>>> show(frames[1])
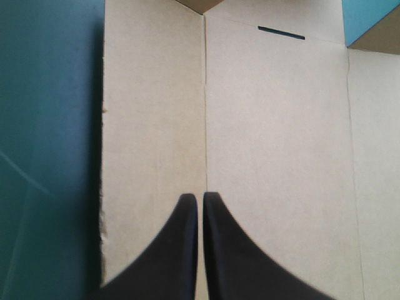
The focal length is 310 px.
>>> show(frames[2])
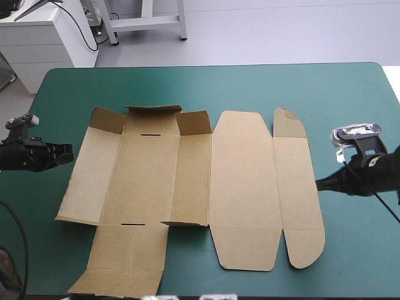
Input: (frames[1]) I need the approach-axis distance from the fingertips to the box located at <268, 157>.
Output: about 163 mm
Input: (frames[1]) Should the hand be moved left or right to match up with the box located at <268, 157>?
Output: right
